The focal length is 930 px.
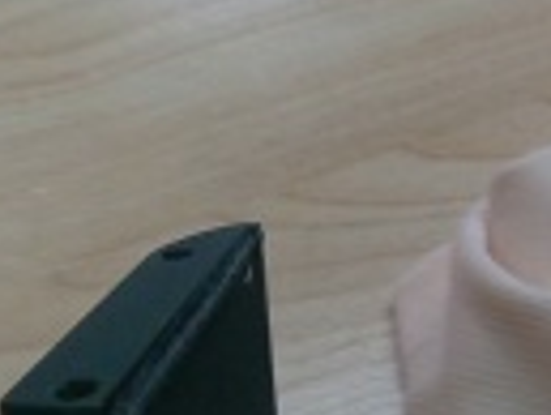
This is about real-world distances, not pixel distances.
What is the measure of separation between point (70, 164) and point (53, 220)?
0.011 m

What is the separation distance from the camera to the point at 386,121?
175 millimetres

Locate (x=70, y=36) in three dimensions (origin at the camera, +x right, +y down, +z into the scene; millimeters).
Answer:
(-37, -33, 192)

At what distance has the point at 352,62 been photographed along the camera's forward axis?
0.183m

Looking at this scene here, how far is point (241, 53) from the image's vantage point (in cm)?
18.6

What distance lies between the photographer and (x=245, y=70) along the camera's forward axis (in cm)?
18.4

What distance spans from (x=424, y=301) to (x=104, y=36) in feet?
0.274

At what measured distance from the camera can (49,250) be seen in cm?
16.6

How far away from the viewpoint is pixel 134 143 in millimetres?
177

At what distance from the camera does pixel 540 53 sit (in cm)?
18.1

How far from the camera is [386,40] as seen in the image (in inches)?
7.31

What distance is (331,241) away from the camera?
161 millimetres

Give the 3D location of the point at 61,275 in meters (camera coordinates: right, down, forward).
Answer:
(-0.033, 0.011, 0.163)

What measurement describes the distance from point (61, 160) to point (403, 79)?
0.063m

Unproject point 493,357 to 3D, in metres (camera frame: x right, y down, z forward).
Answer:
(0.026, 0.018, 0.109)

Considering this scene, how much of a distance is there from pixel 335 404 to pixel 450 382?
0.040 meters
